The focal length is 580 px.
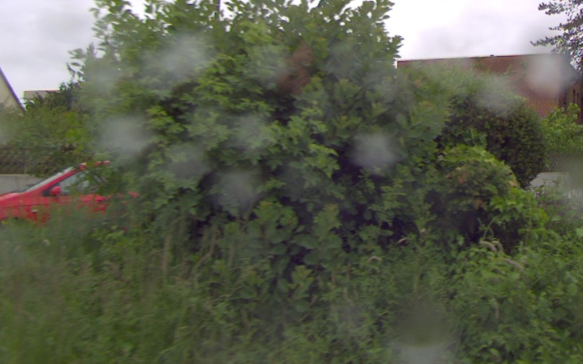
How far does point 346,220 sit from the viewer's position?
11.9 ft

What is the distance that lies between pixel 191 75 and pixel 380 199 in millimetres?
1295

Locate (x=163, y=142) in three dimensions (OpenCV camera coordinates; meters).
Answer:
(-0.70, -0.22, 3.28)

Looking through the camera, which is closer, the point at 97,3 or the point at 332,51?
the point at 97,3

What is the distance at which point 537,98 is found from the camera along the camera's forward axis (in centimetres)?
4023

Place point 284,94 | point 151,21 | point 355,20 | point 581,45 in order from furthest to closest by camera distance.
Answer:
point 581,45 > point 355,20 > point 284,94 > point 151,21

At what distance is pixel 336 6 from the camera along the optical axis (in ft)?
13.3

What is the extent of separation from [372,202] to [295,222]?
0.49 metres

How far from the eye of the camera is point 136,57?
347 cm

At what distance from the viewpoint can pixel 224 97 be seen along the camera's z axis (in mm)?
3364

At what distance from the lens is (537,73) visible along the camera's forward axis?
132ft

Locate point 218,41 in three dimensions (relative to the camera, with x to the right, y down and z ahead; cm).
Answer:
(-44, -83, 355)

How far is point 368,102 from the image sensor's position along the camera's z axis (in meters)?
3.31

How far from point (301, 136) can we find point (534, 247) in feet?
6.87

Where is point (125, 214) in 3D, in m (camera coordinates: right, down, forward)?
(-1.04, 0.20, 3.83)

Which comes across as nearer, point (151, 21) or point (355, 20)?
point (151, 21)

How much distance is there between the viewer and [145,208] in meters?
3.43

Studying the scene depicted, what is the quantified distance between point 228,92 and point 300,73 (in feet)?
1.59

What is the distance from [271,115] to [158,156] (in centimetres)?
78

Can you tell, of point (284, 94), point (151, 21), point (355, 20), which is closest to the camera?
point (151, 21)

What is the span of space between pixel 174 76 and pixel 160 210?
82 centimetres

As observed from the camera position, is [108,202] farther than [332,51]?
Yes

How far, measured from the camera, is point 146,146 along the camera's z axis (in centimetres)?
334
